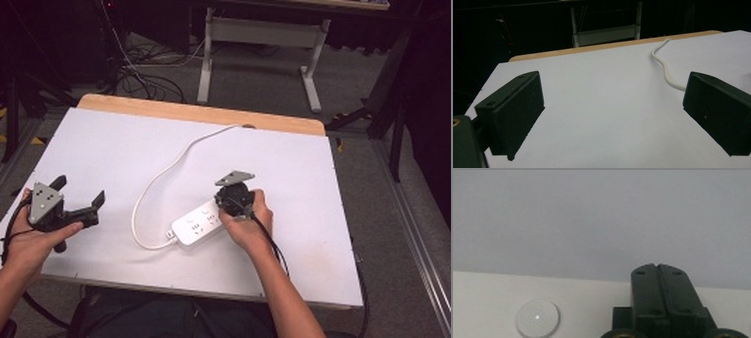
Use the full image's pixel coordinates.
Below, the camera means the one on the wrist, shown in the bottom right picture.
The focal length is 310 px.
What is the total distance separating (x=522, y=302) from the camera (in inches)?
4.41

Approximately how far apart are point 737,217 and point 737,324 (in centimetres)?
8.3

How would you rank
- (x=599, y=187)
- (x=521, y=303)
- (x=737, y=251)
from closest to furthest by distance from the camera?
(x=521, y=303) → (x=737, y=251) → (x=599, y=187)

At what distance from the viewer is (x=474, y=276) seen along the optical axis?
11.7 cm

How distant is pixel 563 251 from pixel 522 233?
0.079ft

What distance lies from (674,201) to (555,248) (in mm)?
73

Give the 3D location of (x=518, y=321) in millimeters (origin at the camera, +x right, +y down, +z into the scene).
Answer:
(-29, 23, 107)

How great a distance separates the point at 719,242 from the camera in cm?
16.2

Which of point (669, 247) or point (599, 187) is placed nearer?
point (669, 247)

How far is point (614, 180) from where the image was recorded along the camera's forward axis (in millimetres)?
184

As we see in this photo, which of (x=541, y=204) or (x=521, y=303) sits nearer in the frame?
(x=521, y=303)

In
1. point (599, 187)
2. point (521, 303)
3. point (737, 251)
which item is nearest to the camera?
point (521, 303)

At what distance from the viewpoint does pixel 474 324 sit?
107mm

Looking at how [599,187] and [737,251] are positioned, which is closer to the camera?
[737,251]

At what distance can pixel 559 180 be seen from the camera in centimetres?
18.2

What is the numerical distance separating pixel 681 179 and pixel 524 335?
132 millimetres

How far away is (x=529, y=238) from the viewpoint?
0.529 ft

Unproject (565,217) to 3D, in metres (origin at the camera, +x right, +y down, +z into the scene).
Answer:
(-0.020, -0.020, 0.169)

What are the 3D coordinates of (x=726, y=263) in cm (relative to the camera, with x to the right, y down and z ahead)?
(6.5, 0.5, 15.5)

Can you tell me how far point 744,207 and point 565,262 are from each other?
0.354ft

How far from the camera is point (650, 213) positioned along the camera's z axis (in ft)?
0.564

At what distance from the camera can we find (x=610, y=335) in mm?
72

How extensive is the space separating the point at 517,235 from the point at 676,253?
0.273 ft
